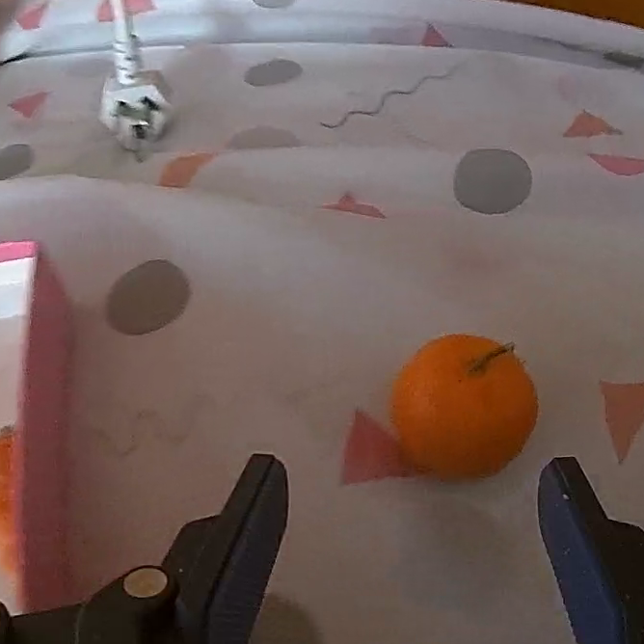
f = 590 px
I'm curious, is the orange at <466, 403> narrower than 2.3cm? Reply YES or NO.
=> NO
Assuming the camera doesn't move, which way should the orange at <466, 403> be pushed sideways so it sits in the horizontal centre of the image?
=> left
